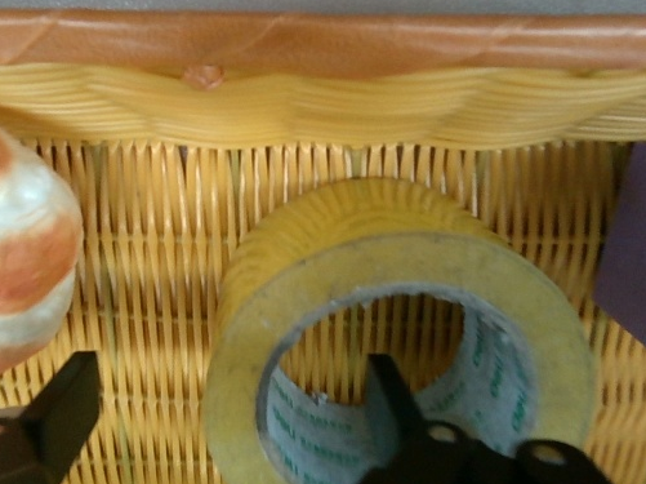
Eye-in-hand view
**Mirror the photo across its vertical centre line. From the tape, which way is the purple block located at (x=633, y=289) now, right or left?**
left

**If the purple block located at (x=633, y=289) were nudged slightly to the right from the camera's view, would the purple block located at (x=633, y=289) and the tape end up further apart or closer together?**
further apart

